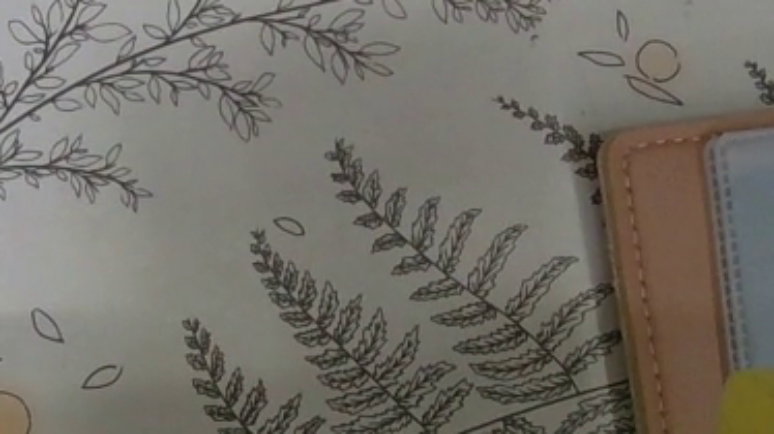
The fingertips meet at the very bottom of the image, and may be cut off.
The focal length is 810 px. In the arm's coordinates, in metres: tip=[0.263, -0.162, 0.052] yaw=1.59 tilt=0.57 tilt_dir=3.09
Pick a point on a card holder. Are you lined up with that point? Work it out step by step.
Card holder: at (663, 331)
Where the gripper would land: (301, 363)
Gap right in the image ~ 0.056 m
Gap up in the image ~ 0.005 m
Image right, in the arm's axes = (cos(yaw), sin(yaw)) = (cos(1.59), sin(1.59)) = (-0.019, 1.000)
Image up, in the arm's axes = (-sin(yaw), cos(yaw)) = (-1.000, -0.019)
Move = gap right * image right + gap up * image up = 0.056 * (-0.019, 1.000) + 0.005 * (-1.000, -0.019) = (-0.006, 0.056) m
New position = tip + move = (0.263, -0.162) + (-0.006, 0.056) = (0.257, -0.106) m
Distance to move = sqrt((-0.006)**2 + 0.056**2) = 0.056 m
Lined up (within 0.02 m)? 0.056 >= 0.02, so no
